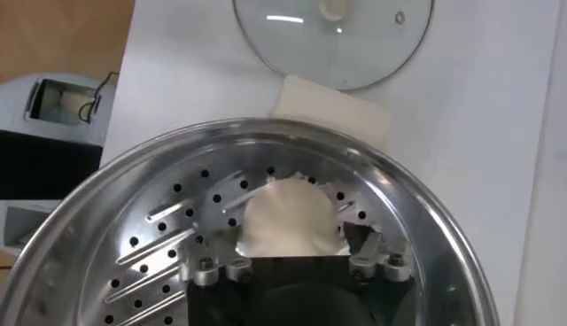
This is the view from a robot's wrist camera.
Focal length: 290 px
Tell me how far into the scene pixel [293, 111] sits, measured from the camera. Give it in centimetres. 19.1 centimetres
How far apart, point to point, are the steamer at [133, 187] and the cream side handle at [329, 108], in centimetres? 15.5 centimetres
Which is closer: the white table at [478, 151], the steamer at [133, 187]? the steamer
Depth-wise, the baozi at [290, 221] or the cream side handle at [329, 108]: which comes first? the cream side handle
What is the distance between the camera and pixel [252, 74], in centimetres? 39.9 centimetres
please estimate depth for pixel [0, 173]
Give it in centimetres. 65.4 centimetres
